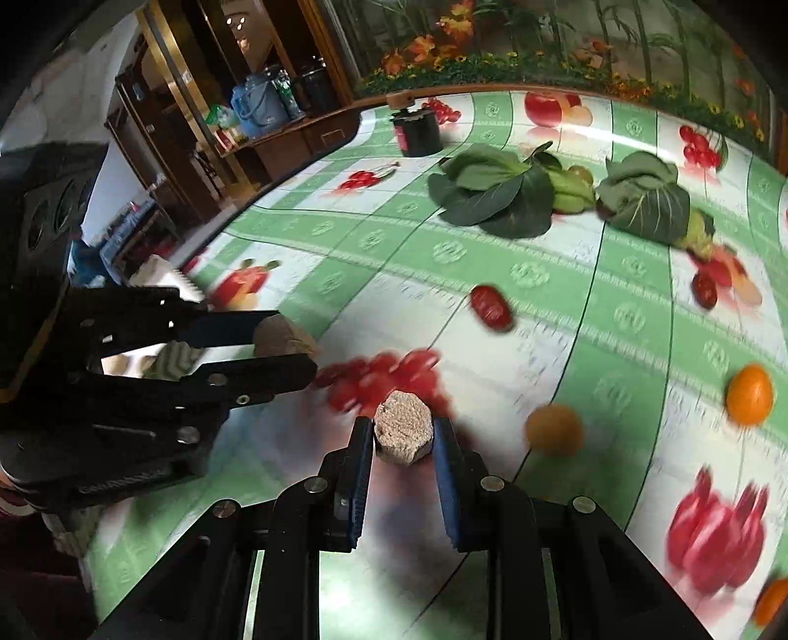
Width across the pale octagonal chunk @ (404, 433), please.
2 cm
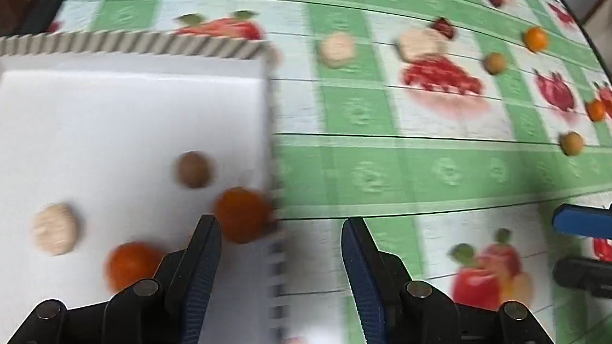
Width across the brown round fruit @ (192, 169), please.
2 cm
